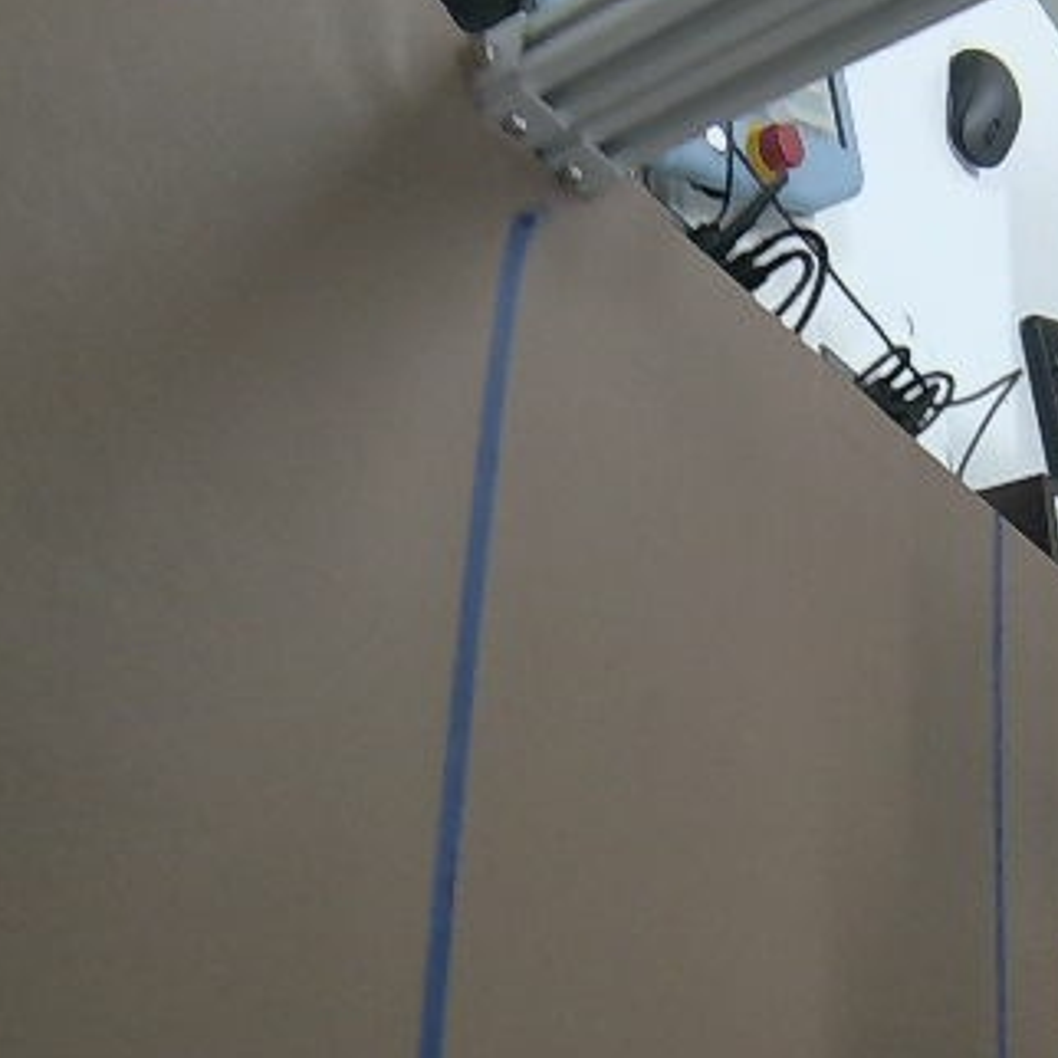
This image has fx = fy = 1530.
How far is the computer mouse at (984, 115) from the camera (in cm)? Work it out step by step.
Physical size ≈ 9.3 cm
Edge pixels: (984, 50), (984, 165)
Apparent size = 165 − 50 = 115 px
Depth = focal length × physical size ÷ apparent size = 1530 × 9.3 ÷ 115 = 123.7 cm
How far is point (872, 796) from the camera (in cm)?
73.2
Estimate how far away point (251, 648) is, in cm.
45.3
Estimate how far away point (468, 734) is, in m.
0.520
